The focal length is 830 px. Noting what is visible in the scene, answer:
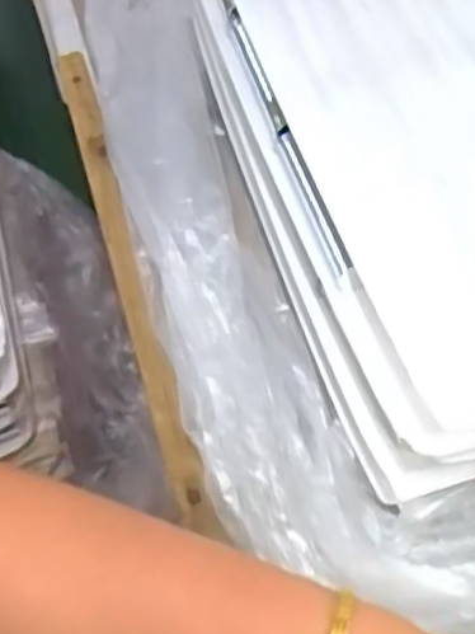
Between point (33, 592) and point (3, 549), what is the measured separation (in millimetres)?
19

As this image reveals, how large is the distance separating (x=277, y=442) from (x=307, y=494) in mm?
28

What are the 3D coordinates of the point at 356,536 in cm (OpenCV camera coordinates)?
(5.4, 9.7, 38.3)

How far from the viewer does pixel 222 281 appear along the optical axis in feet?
1.40

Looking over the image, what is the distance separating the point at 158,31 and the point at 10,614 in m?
0.39

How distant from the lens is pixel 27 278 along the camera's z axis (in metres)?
0.75

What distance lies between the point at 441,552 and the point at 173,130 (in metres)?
0.27

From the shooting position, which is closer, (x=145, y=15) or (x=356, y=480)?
(x=356, y=480)

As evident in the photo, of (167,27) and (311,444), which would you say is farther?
(167,27)

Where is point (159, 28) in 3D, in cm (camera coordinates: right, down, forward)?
(-5.5, -20.2, 57.1)

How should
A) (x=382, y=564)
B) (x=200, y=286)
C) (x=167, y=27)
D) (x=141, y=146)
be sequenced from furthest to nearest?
(x=167, y=27) → (x=141, y=146) → (x=200, y=286) → (x=382, y=564)

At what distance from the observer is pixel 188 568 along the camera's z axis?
331mm

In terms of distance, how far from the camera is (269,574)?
33.7 cm

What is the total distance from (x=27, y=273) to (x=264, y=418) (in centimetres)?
40.8

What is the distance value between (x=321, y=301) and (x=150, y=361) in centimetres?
9.2

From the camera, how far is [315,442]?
0.41m

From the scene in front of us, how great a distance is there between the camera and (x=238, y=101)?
0.47 metres

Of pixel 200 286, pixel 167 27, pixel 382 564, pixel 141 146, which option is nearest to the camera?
pixel 382 564

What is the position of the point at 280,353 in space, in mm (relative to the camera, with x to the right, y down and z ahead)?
(22, 18, 428)

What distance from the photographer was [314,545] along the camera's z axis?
1.256 feet

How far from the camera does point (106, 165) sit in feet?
1.72

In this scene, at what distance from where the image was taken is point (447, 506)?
392 mm
